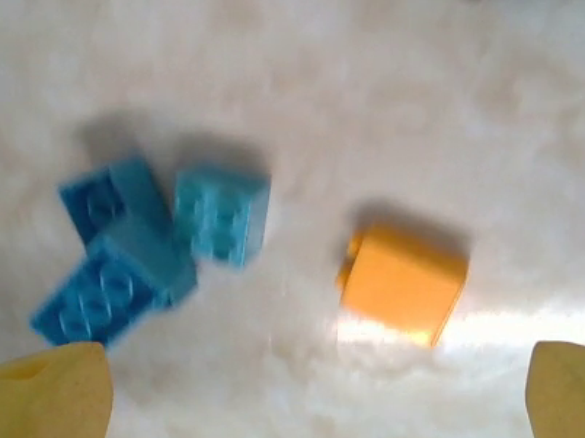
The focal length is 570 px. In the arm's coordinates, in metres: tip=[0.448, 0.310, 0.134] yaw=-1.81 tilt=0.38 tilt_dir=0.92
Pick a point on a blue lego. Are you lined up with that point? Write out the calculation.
Blue lego: at (221, 205)
Where the gripper would land: (432, 157)
Gap right in the image ≈ -0.072 m
Gap up in the image ≈ -0.020 m
Image right, in the arm's axes = (cos(yaw), sin(yaw)) = (cos(-1.81), sin(-1.81)) = (-0.237, -0.972)
Image up, in the arm's axes = (-sin(yaw), cos(yaw)) = (0.972, -0.237)
Move = gap right · image right + gap up · image up = -0.072 · (-0.237, -0.972) + (-0.020) · (0.972, -0.237) = (-0.002, 0.075) m
New position = tip + move = (0.448, 0.310) + (-0.002, 0.075) = (0.446, 0.385) m
Length of the move = √((-0.002)² + 0.075²) = 0.075 m
Lined up (within 0.02 m)? 0.075 ≥ 0.02, so no
